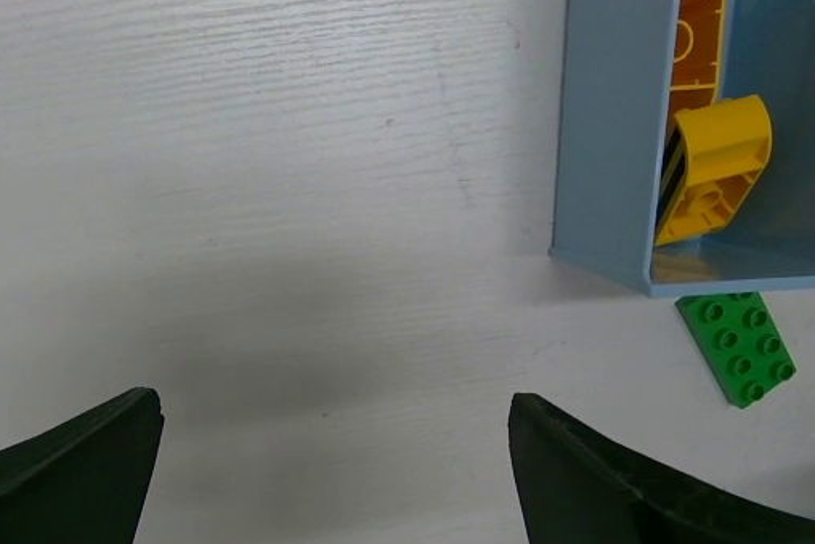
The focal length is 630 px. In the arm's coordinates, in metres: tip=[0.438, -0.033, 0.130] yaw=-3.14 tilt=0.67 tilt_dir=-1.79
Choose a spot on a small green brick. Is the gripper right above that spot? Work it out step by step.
Small green brick: pixel (738, 337)
Going straight down, the gripper lands at: (296, 310)
Error right in the picture ≈ 0.197 m
Error up in the picture ≈ -0.016 m
Picture right, in the arm's axes = (cos(yaw), sin(yaw)) = (cos(-3.14), sin(-3.14)) = (-1.000, -0.002)
Picture up, in the arm's axes = (-sin(yaw), cos(yaw)) = (0.002, -1.000)
Move = error right × picture right + error up × picture up = 0.197 × (-1.000, -0.002) + (-0.016) × (0.002, -1.000) = (-0.197, 0.016) m
Target = tip + move = (0.438, -0.033) + (-0.197, 0.016) = (0.241, -0.017) m
Distance to move = √((-0.197)² + 0.016²) = 0.198 m
Lined up (within 0.02 m)? 0.198 ≥ 0.02, so no
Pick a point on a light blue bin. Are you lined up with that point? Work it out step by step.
Light blue bin: pixel (802, 39)
Going straight down, the gripper lands at: (296, 310)
Error right in the picture ≈ 0.176 m
Error up in the picture ≈ 0.101 m
Picture right, in the arm's axes = (cos(yaw), sin(yaw)) = (cos(-3.14), sin(-3.14)) = (-1.000, -0.002)
Picture up, in the arm's axes = (-sin(yaw), cos(yaw)) = (0.002, -1.000)
Move = error right × picture right + error up × picture up = 0.176 × (-1.000, -0.002) + 0.101 × (0.002, -1.000) = (-0.176, -0.101) m
Target = tip + move = (0.438, -0.033) + (-0.176, -0.101) = (0.262, -0.134) m
Distance to move = √((-0.176)² + (-0.101)²) = 0.203 m
Lined up (within 0.02 m)? 0.203 ≥ 0.02, so no
